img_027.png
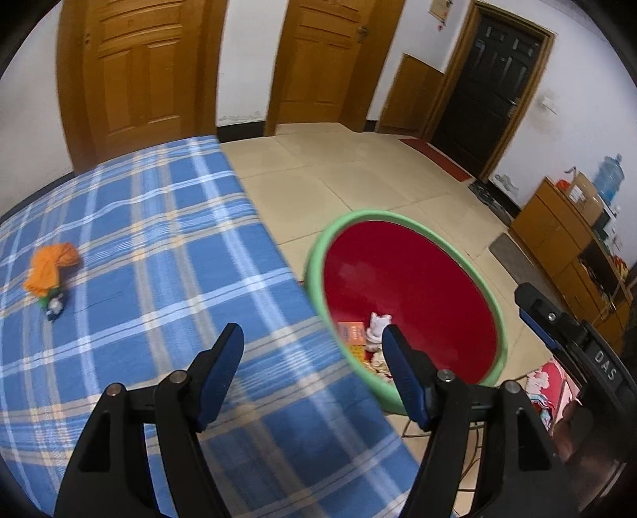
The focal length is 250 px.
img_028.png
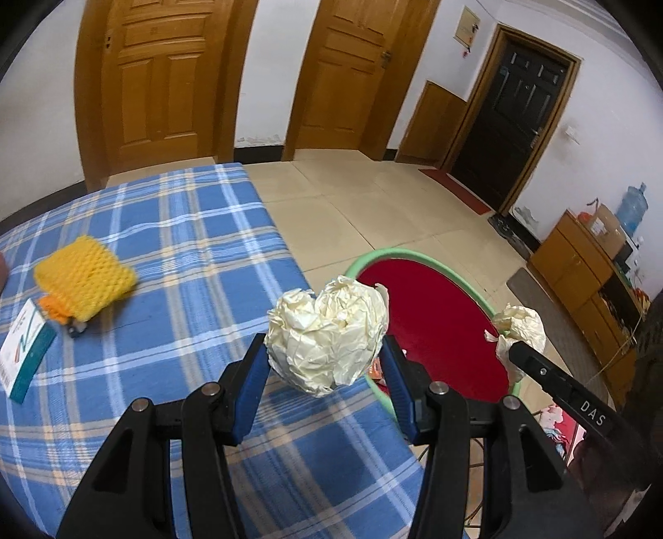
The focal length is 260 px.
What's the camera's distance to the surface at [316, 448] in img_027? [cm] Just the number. 11.8
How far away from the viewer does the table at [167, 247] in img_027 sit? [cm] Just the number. 18.3
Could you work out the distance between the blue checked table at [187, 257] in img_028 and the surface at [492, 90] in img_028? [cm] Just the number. 306.7
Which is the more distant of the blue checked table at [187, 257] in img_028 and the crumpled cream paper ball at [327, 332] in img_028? blue checked table
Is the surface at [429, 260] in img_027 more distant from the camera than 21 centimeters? Yes.
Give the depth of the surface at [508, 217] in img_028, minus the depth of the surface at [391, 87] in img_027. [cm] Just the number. 28.2
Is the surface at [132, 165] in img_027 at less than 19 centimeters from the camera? No.
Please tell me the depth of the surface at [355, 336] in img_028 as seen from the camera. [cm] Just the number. 10.1
